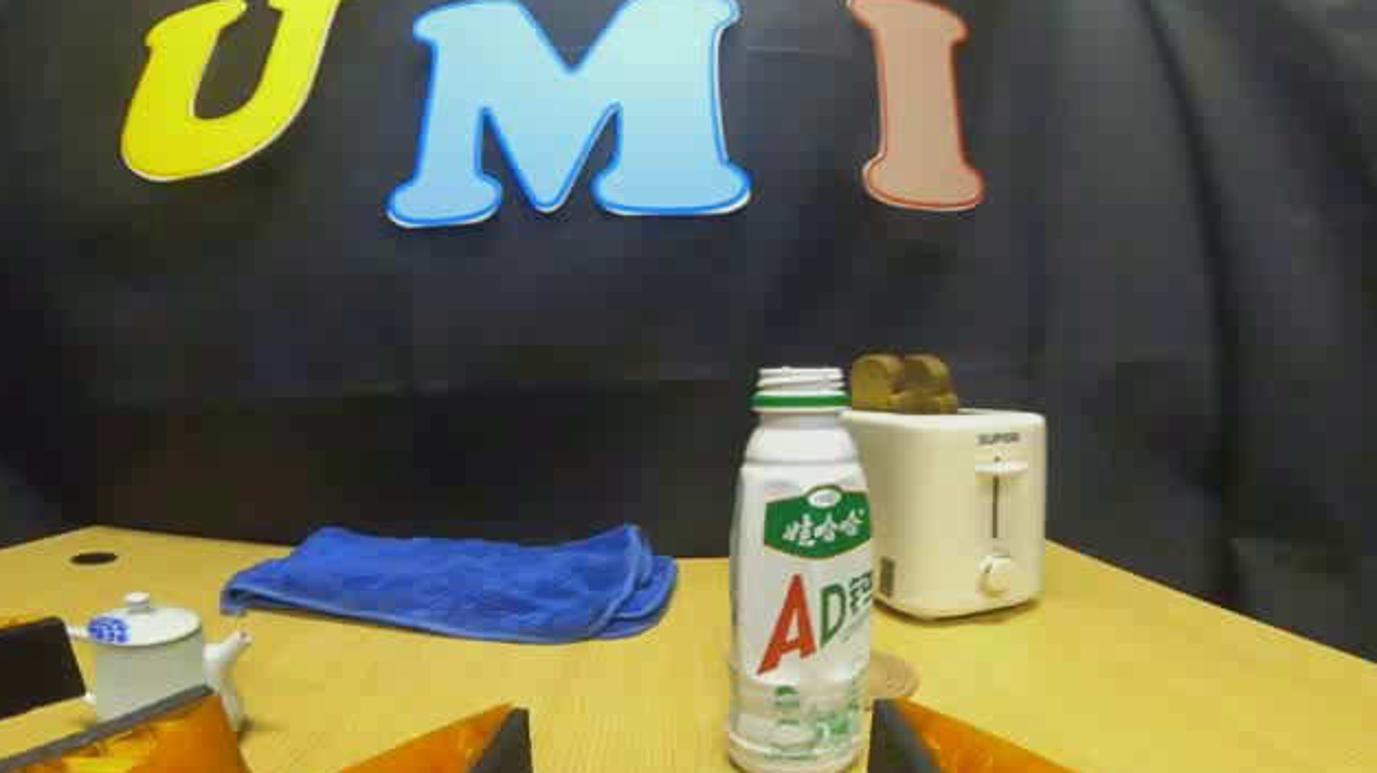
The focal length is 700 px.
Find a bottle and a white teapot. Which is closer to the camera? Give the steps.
Bottle: pixel (796, 719), depth ≈ 26.9 cm
White teapot: pixel (152, 657), depth ≈ 23.1 cm
Comparison: 23.1 < 26.9
Closer: white teapot
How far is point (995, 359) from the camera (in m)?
0.709
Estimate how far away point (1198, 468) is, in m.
0.622
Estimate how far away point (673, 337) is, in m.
0.657
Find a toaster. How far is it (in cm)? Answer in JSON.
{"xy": [952, 466], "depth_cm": 45.2}
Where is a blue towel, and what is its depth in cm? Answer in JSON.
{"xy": [572, 591], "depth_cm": 49.2}
